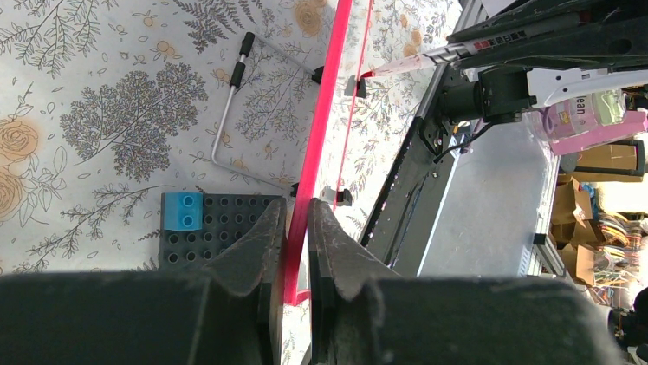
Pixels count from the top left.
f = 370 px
If only the gripper can be moved, which way, right or left, should it go in the camera image to line up with the blue block at pixel (184, 202)?
[a] right
[b] left
-> [b]
Would at least one of these be false in the camera view: 'the black grip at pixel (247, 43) is left of the gripper', 'the gripper is right of the black grip'?
[a] no
[b] yes
-> [a]
In a 180-degree rotated copy of this photo, is the gripper to the left of the black grip?
[a] no
[b] yes
-> [b]
